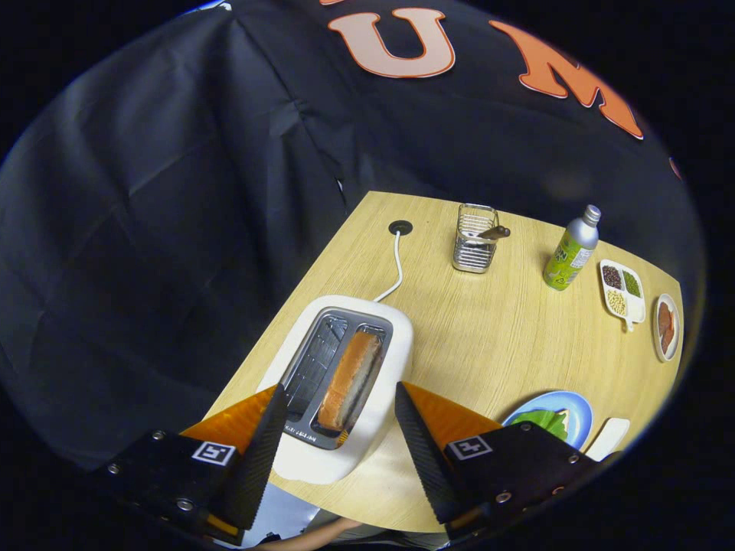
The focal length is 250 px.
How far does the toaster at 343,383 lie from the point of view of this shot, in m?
0.193m

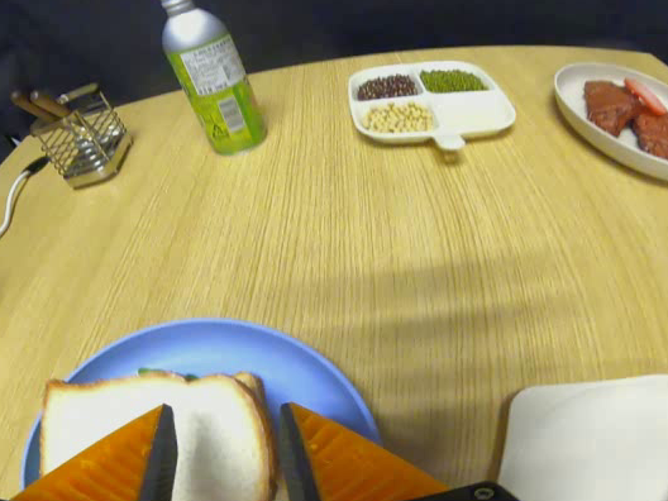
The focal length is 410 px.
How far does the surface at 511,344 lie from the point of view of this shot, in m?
0.228m

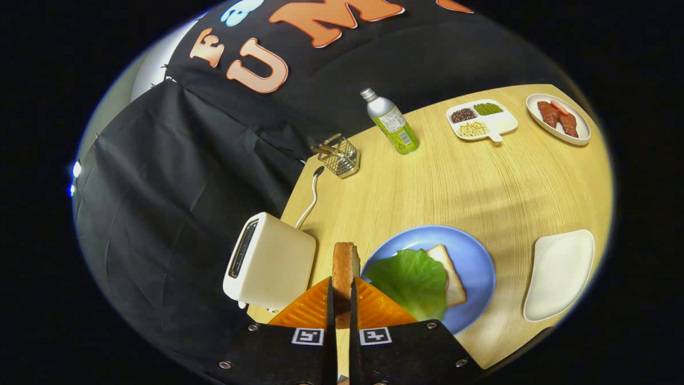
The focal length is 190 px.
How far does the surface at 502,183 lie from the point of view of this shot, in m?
0.227m

